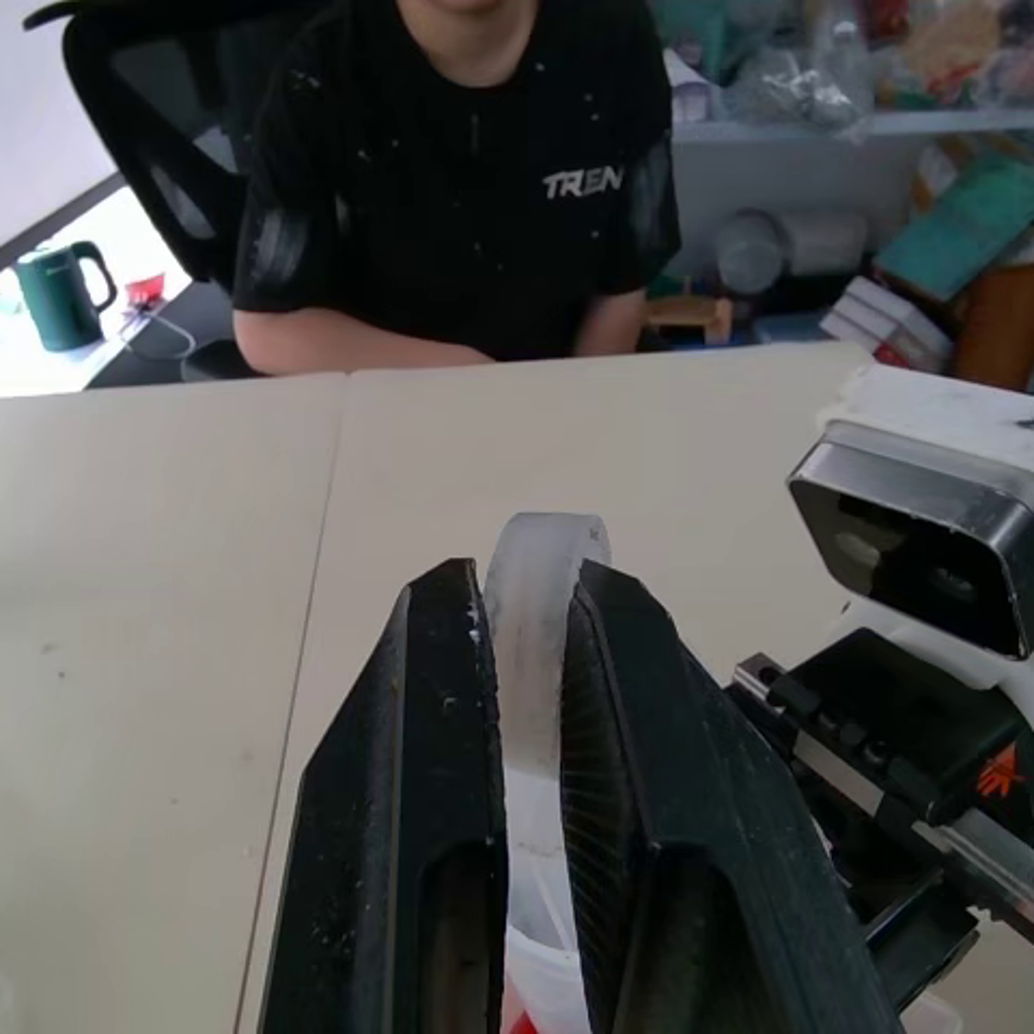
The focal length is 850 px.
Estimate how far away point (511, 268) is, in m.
0.848
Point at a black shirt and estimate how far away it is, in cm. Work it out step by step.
Pixel: (462, 173)
Opposite edges: (250, 179), (671, 179)
Span in the image = 671 - 250 = 421 px
Actual span ≈ 41.9 cm
Depth = focal length * actual span / span in the image = 850 * 41.9 / 421 = 84.6 cm
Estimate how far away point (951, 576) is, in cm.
14.5
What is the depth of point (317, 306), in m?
0.863
